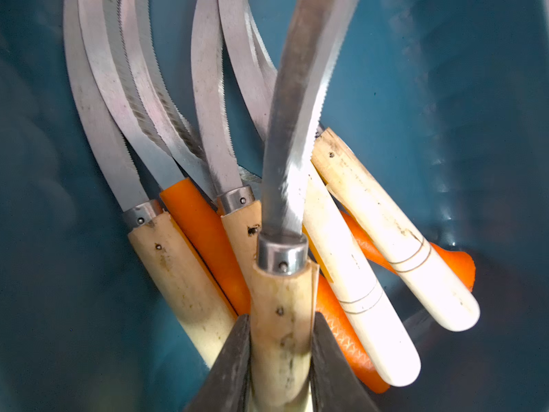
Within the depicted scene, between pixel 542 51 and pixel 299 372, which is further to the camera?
pixel 542 51

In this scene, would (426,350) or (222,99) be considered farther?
(426,350)

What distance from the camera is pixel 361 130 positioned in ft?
0.50

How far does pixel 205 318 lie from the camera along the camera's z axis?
10.5 centimetres

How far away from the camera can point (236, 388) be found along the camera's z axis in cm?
6.6

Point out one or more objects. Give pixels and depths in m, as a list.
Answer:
- pale-handled sickle (282,307): 0.065 m

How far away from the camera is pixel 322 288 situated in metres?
0.12

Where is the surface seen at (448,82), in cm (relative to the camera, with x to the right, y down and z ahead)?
(13.0, -8.6, 16.7)

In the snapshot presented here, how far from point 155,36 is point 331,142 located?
0.327 ft

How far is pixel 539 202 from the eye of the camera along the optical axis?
0.493 ft

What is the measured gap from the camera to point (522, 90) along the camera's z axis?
0.14m

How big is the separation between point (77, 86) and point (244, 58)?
0.07 metres

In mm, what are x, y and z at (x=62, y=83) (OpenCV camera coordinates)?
(-85, -46, 92)

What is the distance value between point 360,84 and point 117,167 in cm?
14.9

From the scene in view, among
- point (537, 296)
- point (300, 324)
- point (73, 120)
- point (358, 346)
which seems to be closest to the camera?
point (300, 324)

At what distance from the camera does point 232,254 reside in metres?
0.11

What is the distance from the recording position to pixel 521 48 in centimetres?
13.3

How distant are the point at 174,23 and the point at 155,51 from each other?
0.02m
